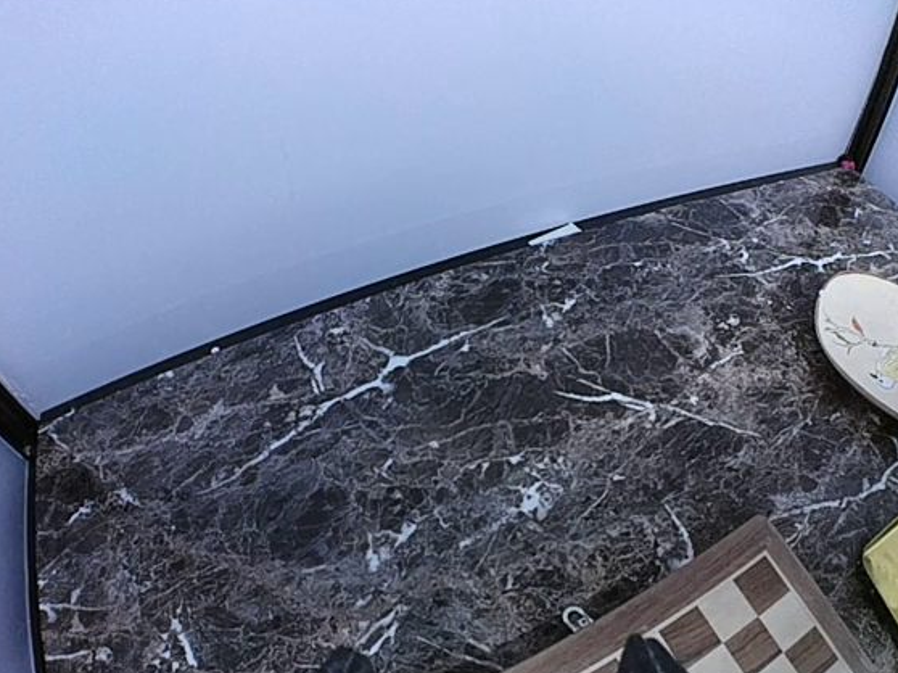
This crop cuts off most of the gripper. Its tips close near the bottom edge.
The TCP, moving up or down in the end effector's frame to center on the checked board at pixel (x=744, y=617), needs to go 17.0 centimeters down.
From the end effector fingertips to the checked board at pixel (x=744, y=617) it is 27.6 centimeters.
